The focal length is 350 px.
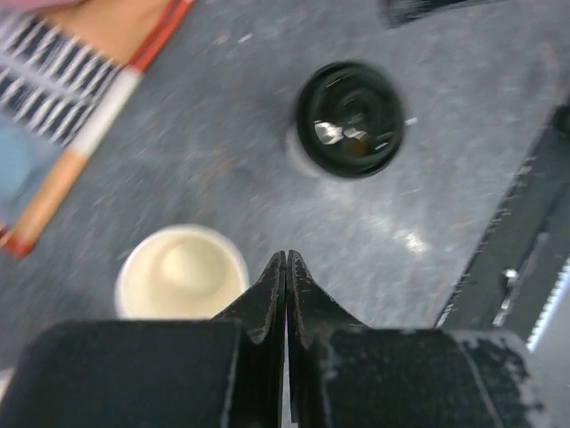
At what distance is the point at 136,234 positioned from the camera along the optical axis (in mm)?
344

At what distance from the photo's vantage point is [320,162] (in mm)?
261

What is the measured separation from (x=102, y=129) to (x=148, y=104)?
50 mm

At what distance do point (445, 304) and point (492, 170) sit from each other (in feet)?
0.559

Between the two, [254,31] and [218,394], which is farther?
[254,31]

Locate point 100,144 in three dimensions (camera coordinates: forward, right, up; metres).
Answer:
(0.339, -0.185, 0.069)

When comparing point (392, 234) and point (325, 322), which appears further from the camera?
point (392, 234)

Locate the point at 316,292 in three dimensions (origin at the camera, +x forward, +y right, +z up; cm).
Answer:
(9.9, 0.7, -2.2)

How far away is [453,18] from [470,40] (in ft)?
0.109

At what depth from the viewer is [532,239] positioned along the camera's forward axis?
1.393ft

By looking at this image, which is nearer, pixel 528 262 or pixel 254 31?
pixel 254 31

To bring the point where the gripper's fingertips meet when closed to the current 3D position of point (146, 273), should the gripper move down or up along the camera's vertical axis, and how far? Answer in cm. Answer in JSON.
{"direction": "down", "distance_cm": 2.9}

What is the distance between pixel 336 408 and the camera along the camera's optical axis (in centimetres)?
2.9

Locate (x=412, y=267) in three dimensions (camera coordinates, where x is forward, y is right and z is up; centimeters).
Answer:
(39.8, 14.0, -5.9)

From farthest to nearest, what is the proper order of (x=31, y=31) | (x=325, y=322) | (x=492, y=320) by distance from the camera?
(x=492, y=320) > (x=31, y=31) > (x=325, y=322)

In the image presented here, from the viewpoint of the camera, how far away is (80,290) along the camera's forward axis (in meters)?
0.335

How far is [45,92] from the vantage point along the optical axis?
32.6 centimetres

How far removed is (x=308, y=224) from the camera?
1.234 feet

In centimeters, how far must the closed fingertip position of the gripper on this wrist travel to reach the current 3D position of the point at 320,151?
12.9

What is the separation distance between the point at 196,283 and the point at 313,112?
0.203 meters

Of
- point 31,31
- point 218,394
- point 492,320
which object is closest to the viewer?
point 218,394

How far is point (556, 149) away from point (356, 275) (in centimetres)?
30.3

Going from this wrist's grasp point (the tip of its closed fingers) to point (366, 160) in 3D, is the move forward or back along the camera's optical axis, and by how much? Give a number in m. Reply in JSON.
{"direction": "forward", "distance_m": 0.114}

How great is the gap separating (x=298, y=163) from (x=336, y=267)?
119 millimetres

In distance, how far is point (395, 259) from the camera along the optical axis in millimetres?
394

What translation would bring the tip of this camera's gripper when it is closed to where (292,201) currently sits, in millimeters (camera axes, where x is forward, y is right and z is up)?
(224, 4, 33)

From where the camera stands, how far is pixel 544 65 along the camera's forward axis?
1.419ft
